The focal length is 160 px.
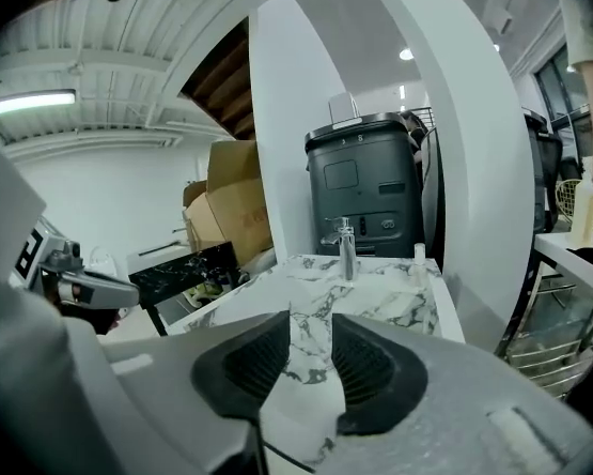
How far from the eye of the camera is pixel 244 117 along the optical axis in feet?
6.362

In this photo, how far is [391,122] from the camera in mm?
514

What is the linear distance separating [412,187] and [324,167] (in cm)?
41.5

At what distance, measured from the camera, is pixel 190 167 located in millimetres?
2812

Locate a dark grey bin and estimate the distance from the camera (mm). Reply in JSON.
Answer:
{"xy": [364, 186], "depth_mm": 647}

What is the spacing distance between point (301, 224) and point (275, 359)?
0.963m

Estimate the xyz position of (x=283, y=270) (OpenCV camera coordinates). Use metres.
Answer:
(-0.040, 0.101, 0.494)

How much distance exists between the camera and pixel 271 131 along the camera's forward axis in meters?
0.796

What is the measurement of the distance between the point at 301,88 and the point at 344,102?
0.637 metres

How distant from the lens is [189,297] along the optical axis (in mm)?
1064

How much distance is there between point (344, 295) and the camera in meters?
0.393

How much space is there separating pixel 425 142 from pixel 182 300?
2175mm

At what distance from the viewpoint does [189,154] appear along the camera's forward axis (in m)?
2.759

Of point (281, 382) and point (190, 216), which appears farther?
point (190, 216)

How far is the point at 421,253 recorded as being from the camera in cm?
27.9

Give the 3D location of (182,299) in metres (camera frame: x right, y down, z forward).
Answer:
(-1.040, 0.550, 1.260)

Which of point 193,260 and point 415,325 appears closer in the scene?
point 415,325
